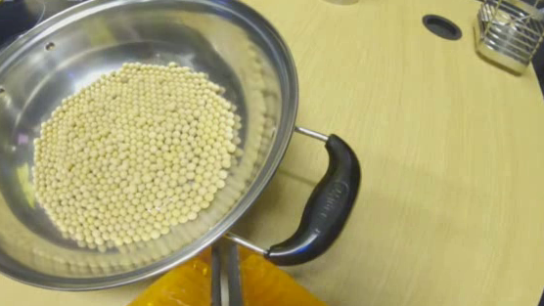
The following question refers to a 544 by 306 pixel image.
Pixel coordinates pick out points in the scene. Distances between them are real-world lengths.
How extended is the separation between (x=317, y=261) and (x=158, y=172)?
13.1 centimetres

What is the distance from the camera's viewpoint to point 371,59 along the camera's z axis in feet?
0.999

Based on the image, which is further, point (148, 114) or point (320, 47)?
point (320, 47)

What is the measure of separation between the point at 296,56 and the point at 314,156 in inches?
5.20

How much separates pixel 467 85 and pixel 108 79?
0.360m

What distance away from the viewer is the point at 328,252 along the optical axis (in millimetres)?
202

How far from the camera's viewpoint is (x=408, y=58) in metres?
0.307

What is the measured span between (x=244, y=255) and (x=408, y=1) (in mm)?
436

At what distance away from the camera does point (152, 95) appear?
0.779ft

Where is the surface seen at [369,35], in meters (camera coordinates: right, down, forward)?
(0.117, -0.149, 0.327)

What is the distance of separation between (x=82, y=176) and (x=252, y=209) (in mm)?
130

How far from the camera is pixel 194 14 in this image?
8.49 inches

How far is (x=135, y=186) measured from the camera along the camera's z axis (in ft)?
0.673

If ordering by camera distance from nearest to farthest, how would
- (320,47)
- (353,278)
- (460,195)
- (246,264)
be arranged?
1. (246,264)
2. (353,278)
3. (460,195)
4. (320,47)

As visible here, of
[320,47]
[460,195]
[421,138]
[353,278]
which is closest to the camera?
[353,278]

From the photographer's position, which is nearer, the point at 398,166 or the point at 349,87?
the point at 398,166

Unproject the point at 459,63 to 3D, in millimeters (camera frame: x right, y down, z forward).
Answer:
(223, -110, 305)

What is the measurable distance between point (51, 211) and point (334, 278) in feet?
0.678

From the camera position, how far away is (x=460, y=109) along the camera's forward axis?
26.9 cm

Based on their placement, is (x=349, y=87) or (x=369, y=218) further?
(x=349, y=87)

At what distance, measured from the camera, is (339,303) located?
0.598ft

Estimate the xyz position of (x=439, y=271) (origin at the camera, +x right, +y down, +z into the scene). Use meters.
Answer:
(0.125, 0.098, 0.190)

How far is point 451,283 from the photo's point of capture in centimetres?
18.4
